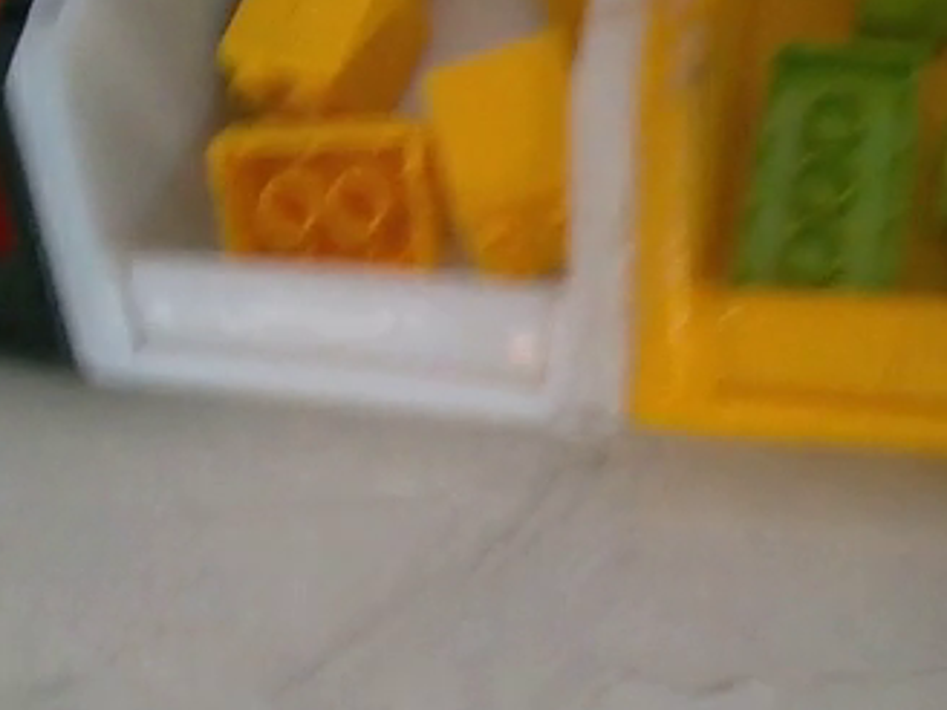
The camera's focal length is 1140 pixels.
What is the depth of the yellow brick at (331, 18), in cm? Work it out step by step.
Actual size ≈ 4.8 cm
Endpoints: (235, 18), (428, 18)
Size in pixels = 428 - 235 = 193 px
Depth = focal length * actual size / size in pixels = 1140 * 4.8 / 193 = 28.4 cm
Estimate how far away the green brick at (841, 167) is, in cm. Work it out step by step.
Actual size ≈ 3.2 cm
Endpoints: (753, 155), (910, 177)
Size in pixels = sqrt((910 - 753)^2 + (177 - 155)^2) = 159 px
Depth = focal length * actual size / size in pixels = 1140 * 3.2 / 159 = 22.9 cm
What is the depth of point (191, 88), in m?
0.26
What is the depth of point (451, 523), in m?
0.25
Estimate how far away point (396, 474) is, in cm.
26.0
